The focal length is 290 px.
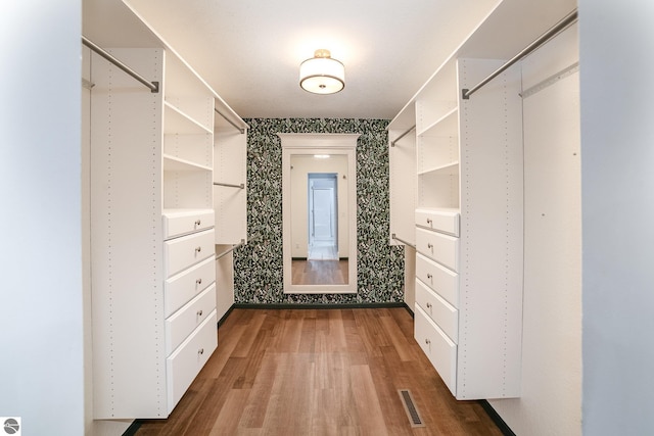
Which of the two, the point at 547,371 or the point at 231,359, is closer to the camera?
the point at 547,371

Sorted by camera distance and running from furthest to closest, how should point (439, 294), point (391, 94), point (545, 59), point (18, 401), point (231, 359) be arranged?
point (391, 94) → point (231, 359) → point (439, 294) → point (545, 59) → point (18, 401)

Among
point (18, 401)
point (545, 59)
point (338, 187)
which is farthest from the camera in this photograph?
point (338, 187)

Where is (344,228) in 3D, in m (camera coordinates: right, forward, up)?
(0.21, 3.42, -0.12)

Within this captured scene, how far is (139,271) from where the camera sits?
134 cm

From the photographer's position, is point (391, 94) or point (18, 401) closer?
point (18, 401)

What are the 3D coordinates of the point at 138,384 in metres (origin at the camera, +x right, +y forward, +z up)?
(-0.88, 1.36, -0.78)

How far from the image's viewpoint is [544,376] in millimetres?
1293

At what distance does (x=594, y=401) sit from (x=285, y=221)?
9.99 feet

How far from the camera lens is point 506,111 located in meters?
1.44

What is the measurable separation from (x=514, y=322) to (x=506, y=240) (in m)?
0.41

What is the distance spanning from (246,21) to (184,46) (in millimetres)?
517

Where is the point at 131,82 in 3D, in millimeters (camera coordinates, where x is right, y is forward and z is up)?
(-904, 1337, 628)

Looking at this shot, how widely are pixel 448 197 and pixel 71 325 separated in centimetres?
224

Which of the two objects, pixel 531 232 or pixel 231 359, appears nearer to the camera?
pixel 531 232

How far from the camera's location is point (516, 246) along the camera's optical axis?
1.44 meters

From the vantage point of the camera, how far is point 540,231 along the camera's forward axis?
131 cm

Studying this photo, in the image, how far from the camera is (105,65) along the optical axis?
1.29 metres

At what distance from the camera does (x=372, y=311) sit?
131 inches

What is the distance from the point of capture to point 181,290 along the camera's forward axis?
4.98 feet

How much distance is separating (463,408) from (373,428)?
582mm

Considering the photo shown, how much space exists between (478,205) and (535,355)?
0.74 m

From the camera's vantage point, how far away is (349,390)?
1.86 metres
